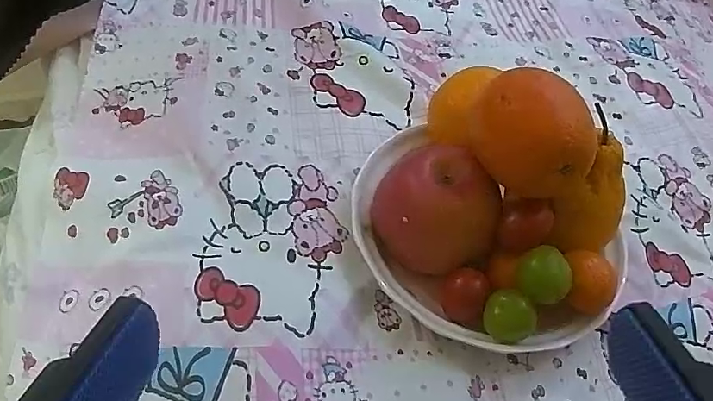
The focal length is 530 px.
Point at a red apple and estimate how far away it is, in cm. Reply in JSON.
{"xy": [435, 211], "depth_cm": 30.3}
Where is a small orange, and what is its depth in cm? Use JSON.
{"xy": [591, 280], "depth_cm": 29.6}
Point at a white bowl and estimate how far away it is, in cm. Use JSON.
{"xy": [539, 341], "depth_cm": 29.3}
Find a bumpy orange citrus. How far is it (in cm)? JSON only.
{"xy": [599, 203], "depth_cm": 31.7}
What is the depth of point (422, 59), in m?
0.503
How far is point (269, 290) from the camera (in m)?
0.305
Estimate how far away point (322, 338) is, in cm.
28.9
